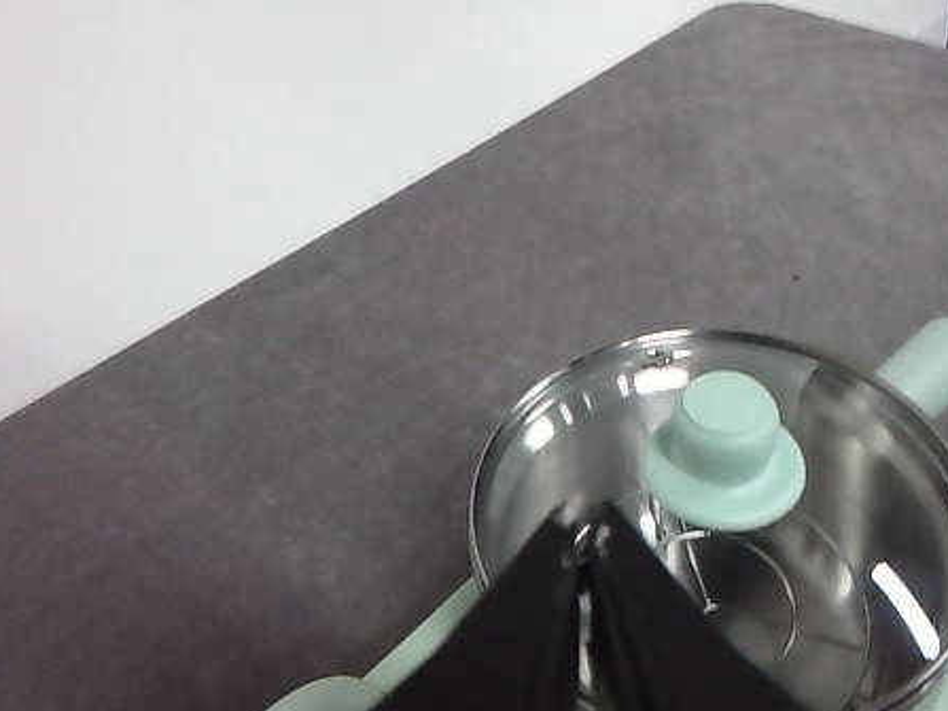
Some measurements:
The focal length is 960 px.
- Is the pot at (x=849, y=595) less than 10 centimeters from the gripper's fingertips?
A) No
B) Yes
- A) No
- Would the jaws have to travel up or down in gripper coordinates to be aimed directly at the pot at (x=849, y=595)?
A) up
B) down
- B) down
